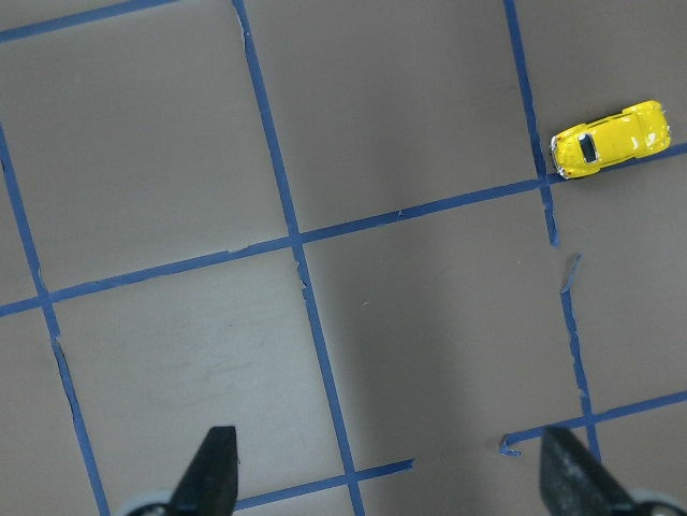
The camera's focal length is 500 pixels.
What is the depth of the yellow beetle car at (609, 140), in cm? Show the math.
True span ≈ 4.1 cm
Opposite edges: (602, 118), (617, 162)
Span in the image = sqrt((617 - 602)^2 + (162 - 118)^2) = 46 px
Depth = focal length * true span / span in the image = 500 * 4.1 / 46 = 44.6 cm
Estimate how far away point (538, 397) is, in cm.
49.0
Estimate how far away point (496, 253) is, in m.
0.48
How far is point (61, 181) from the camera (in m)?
0.46
